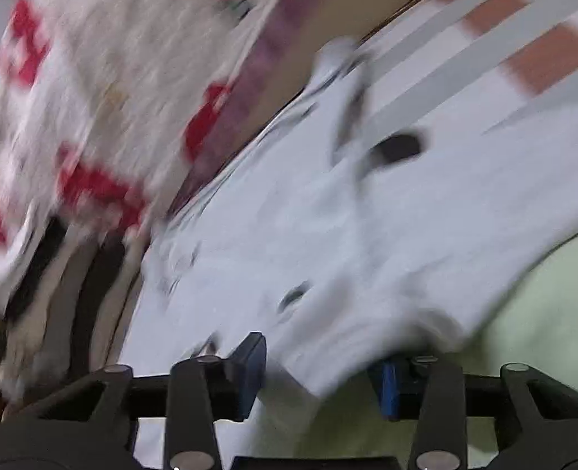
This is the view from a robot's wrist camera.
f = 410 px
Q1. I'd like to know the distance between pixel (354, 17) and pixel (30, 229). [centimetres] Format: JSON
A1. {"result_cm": 63.4}

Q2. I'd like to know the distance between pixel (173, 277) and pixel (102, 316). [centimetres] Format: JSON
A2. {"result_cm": 23.5}

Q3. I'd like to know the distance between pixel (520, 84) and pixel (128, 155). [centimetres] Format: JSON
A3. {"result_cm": 69.5}

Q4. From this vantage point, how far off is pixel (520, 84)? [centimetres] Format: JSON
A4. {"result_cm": 24.2}

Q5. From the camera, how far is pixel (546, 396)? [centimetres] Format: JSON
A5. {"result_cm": 7.2}

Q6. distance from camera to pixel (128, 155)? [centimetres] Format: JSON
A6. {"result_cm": 75.1}

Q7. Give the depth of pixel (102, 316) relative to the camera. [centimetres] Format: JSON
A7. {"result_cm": 71.4}

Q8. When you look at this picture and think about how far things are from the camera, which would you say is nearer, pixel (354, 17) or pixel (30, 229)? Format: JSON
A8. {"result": "pixel (354, 17)"}

